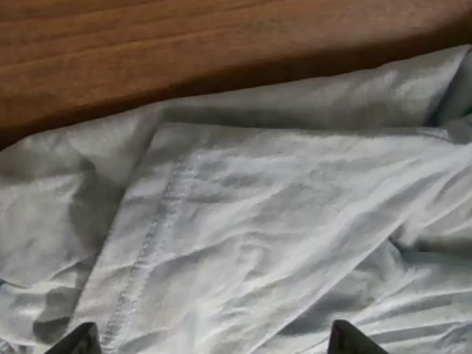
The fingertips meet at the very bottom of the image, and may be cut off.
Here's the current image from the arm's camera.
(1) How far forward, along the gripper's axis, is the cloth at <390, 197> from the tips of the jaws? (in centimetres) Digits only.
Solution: 8.8
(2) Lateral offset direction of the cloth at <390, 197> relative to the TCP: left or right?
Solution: right
